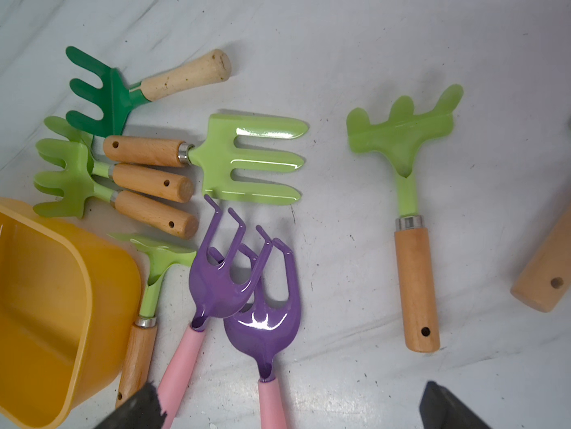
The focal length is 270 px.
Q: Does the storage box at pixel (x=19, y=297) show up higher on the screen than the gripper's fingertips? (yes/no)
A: Yes
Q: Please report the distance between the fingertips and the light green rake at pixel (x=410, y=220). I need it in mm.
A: 142
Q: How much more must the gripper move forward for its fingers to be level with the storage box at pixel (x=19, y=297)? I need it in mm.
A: 201
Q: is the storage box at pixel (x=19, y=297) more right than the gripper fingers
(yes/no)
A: No
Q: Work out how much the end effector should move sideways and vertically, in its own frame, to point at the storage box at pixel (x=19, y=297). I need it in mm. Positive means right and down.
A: (-331, 111)
